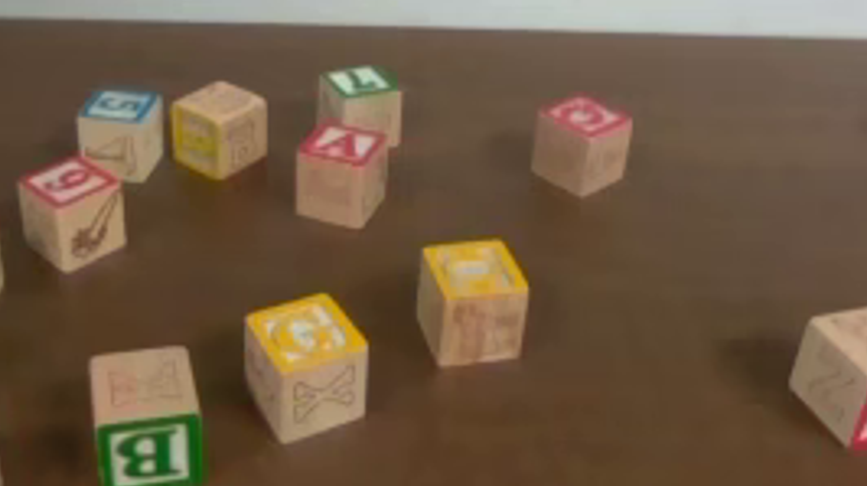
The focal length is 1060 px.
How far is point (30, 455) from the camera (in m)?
0.330
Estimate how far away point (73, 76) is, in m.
0.564
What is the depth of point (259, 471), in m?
0.325
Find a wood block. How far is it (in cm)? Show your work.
Position in the image: (304, 347)
Endpoints: (288, 305), (328, 425)
Apparent size = sqrt((328 - 288)**2 + (425 - 305)**2) = 126 px
True size ~ 4.0 cm
Depth = focal length * true size / apparent size = 1060 * 4.0 / 126 = 33.7 cm
